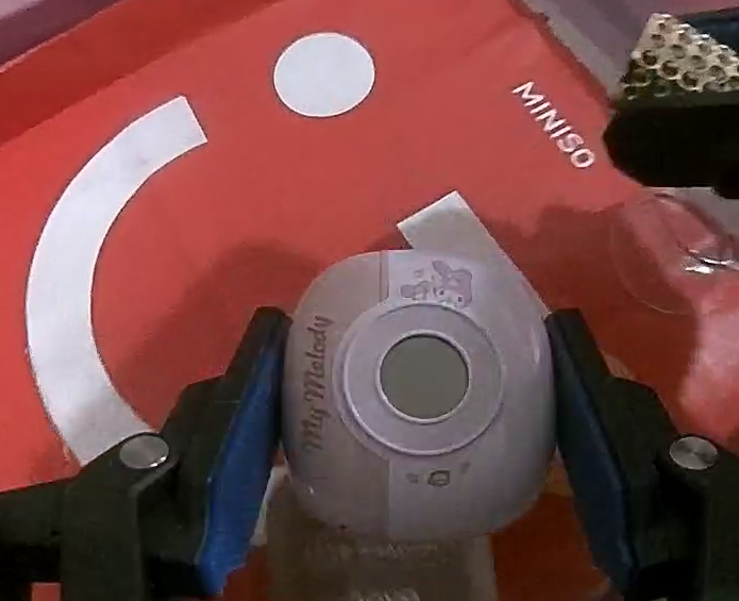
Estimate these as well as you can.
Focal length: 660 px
Input: Looking at this photo, what's the depth of the lilac toy at x=416, y=385 in m?
Output: roughly 0.103 m
Input: Which is nearer in depth, pixel x=104, y=498 or pixel x=564, y=482?
Output: pixel x=104, y=498
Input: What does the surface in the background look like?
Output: It is a red surface printed with white shapes and the word MINISO.
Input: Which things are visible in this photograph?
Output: A pale rounded My Melody item, a red MINISO-branded surface, gripper jaws and a clear round object
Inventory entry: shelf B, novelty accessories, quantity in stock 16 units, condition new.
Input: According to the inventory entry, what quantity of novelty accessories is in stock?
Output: The entry records 16 units in stock.
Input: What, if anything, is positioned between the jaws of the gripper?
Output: A pale, rounded item labelled My Melody
